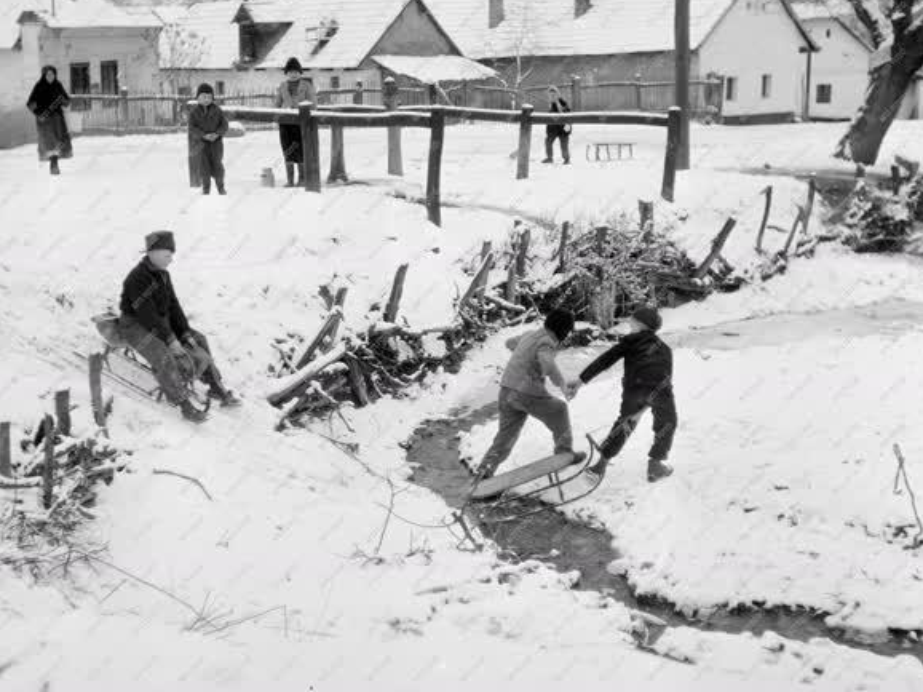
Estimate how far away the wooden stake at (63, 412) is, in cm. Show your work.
Endpoints: (61, 389), (63, 435)
Actual span ~ 28.6 cm
Span in the image = sqrt((63 - 61)**2 + (435 - 389)**2) = 46 px
Focal length ~ 1190 px
Depth = focal length * actual span / span in the image = 1190 * 28.6 / 46 = 739.9 cm
